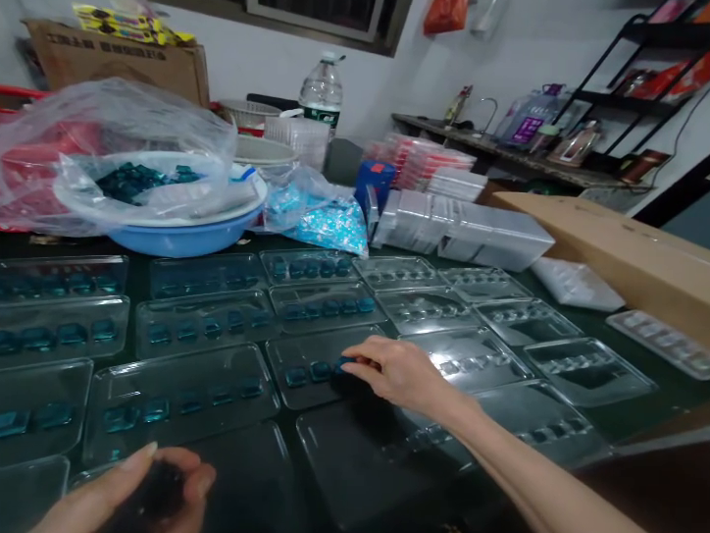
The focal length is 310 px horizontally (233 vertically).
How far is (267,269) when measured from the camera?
0.49 meters

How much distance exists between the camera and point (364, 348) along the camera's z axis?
0.994 feet

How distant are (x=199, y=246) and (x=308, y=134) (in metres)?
0.58

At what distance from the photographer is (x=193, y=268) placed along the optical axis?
458 mm

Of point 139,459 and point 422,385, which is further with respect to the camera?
point 422,385

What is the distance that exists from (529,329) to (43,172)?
2.225 feet

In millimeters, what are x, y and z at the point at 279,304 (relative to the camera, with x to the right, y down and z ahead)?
(-104, 71, 416)

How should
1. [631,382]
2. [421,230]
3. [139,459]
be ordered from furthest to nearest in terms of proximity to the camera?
[421,230] → [631,382] → [139,459]

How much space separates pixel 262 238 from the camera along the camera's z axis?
581 millimetres

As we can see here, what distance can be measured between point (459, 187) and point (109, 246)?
2.233 ft

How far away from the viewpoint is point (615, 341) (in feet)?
1.68

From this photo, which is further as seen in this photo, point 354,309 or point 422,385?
point 354,309

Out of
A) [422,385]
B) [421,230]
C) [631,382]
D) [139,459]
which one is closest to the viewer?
[139,459]

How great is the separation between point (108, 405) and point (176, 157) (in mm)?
484

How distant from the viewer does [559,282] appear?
61.6 centimetres

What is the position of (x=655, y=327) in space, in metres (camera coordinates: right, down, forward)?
(0.523, 0.144, 0.568)

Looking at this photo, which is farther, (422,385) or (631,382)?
(631,382)

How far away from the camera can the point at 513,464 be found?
0.740 feet

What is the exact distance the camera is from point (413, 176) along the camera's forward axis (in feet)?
2.86

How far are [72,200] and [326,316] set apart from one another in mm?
345

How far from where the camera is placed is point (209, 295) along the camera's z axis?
40.7 cm

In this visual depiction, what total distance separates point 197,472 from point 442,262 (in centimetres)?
58.2

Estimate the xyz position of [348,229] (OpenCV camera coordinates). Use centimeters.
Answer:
(-1.4, -9.2, 58.9)
